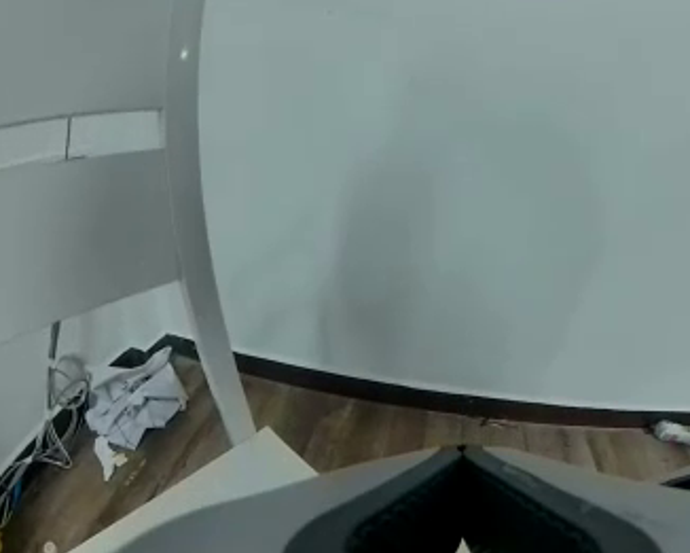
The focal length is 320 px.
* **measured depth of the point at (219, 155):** 0.75 metres
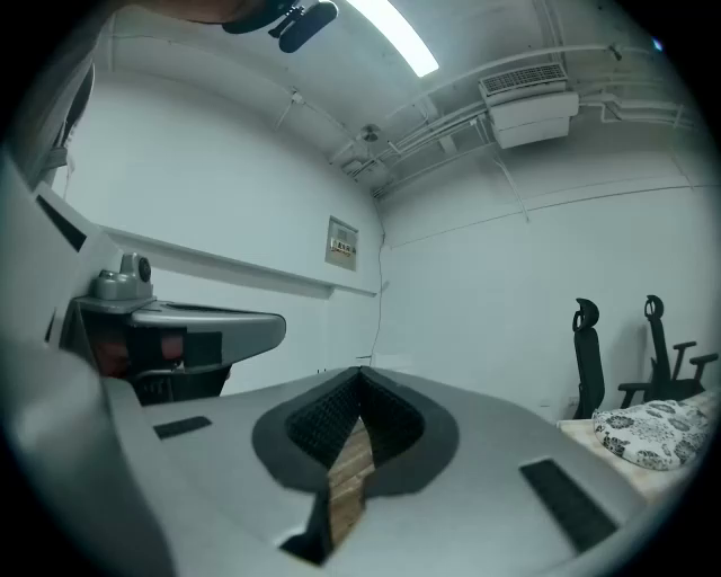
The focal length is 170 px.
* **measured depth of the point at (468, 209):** 1.54 metres
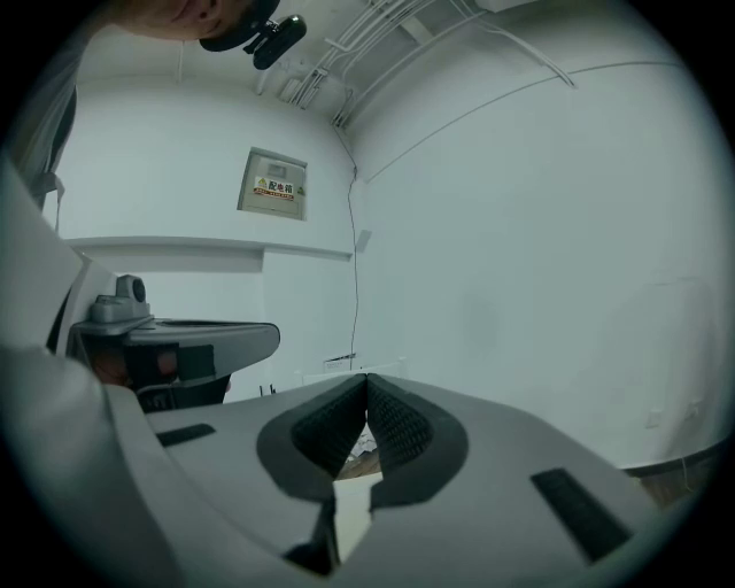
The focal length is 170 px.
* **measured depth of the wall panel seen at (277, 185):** 0.98 metres
